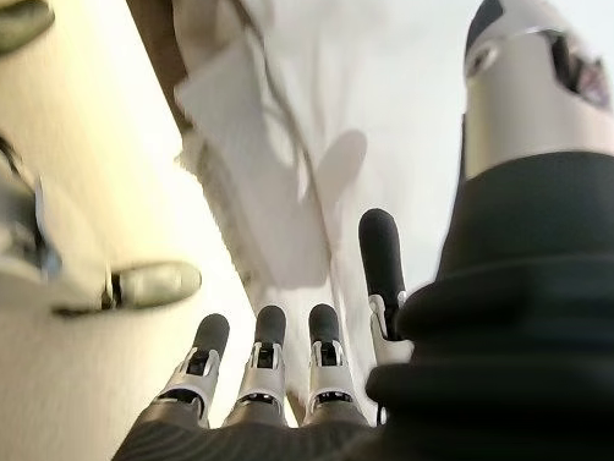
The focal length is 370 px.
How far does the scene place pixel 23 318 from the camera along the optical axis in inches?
17.31

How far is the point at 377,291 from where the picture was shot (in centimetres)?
11.4

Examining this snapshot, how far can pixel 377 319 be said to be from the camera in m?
0.112

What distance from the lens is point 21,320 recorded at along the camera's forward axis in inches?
17.29

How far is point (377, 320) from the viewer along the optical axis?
0.368ft

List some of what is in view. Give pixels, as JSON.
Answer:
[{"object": "hanging sheet", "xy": [312, 173]}]

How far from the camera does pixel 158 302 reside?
0.469 m
